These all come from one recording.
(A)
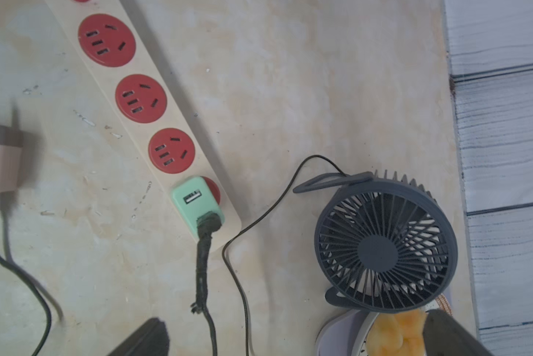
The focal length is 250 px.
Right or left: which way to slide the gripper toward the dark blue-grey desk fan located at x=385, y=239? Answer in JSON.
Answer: {"value": "right"}
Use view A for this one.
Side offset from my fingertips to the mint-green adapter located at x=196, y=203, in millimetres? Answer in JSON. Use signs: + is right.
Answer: {"right_mm": -66}
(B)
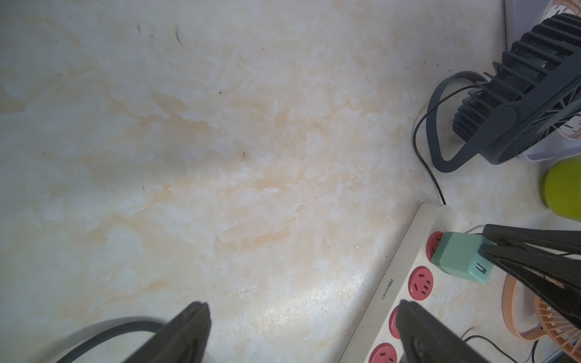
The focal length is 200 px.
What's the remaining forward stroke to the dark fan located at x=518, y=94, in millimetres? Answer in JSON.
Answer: {"value_mm": 139}
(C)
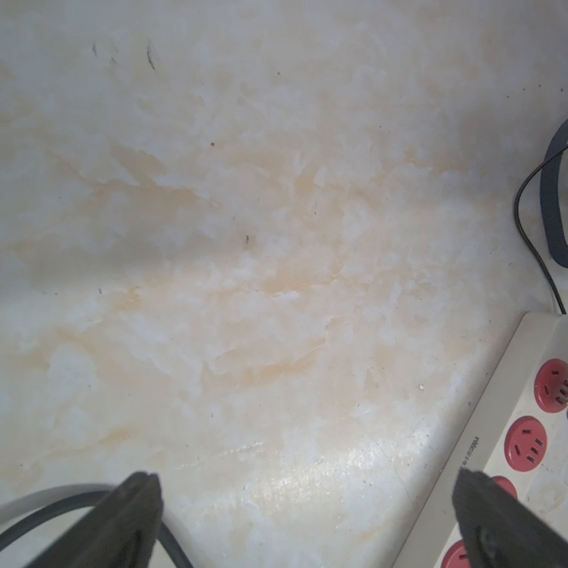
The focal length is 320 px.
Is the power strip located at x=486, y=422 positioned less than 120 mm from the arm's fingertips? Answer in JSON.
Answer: {"value": false}
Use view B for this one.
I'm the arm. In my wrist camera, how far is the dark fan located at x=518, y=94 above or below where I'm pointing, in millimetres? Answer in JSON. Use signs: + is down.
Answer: {"down_mm": -78}
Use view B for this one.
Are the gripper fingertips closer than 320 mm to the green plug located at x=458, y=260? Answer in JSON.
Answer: {"value": true}
